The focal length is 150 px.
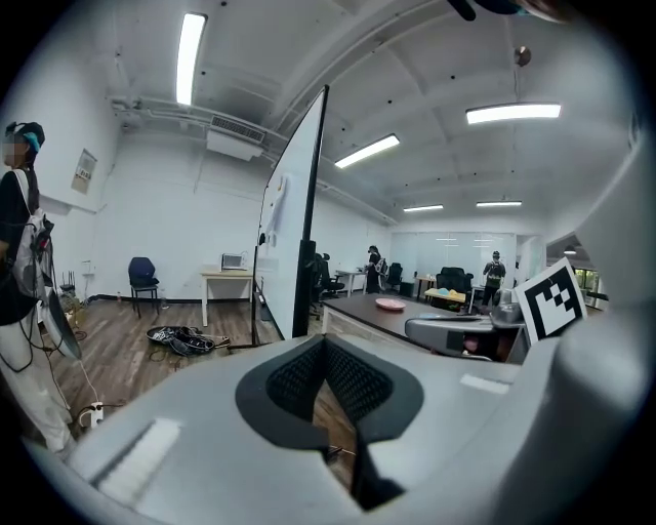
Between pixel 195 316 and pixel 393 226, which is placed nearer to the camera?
pixel 195 316

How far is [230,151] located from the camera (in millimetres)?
2116

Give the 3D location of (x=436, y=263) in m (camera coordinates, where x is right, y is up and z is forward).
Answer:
(3.670, -0.113, 4.473)

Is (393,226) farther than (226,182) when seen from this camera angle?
Yes

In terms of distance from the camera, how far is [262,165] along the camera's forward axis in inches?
109.76

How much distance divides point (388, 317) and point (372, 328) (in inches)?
7.34

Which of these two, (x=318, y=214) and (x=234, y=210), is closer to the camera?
(x=234, y=210)

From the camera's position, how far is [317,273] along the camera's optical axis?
2529mm

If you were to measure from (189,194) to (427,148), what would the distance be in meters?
4.709

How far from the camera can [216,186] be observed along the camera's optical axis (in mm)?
2294

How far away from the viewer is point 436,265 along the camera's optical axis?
4.463 meters

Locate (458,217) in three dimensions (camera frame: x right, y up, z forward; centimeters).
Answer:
(435.8, 136.2, 403.4)

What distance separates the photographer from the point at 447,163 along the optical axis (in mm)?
2801

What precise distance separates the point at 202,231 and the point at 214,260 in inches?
22.26

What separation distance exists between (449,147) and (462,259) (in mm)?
3275

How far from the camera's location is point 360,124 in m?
2.285

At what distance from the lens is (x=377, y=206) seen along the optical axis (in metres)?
5.175

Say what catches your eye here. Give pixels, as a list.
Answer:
- small paper sign [85,170]
- white wall [155,221]
